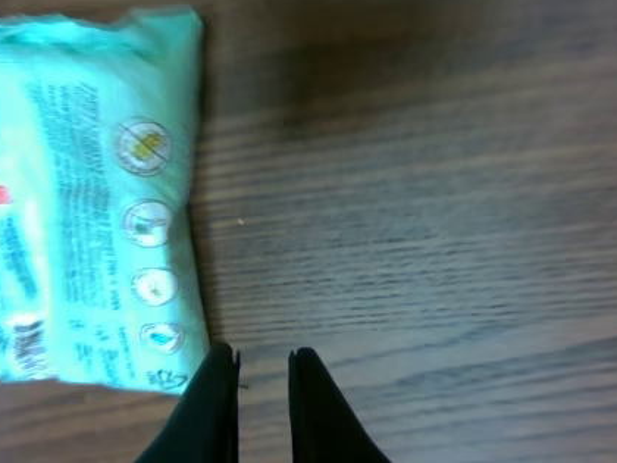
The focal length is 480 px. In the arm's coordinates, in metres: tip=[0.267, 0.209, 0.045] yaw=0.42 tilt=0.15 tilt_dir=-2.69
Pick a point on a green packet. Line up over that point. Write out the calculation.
Green packet: at (43, 102)
Going straight down, the gripper lands at: (307, 240)
Gap right in the image: about -0.058 m
Gap up in the image: about 0.046 m
Image right, in the arm's axes = (cos(yaw), sin(yaw)) = (cos(0.42), sin(0.42)) = (0.913, 0.408)
Image up, in the arm's axes = (-sin(yaw), cos(yaw)) = (-0.408, 0.913)
Move = gap right * image right + gap up * image up = -0.058 * (0.913, 0.408) + 0.046 * (-0.408, 0.913) = (-0.072, 0.018) m
Goal = tip + move = (0.267, 0.209) + (-0.072, 0.018) = (0.195, 0.227) m
Length of the move = sqrt((-0.072)^2 + 0.018^2) = 0.074 m
Lined up to begin with (within 0.02 m)? 0.074 >= 0.02, so no
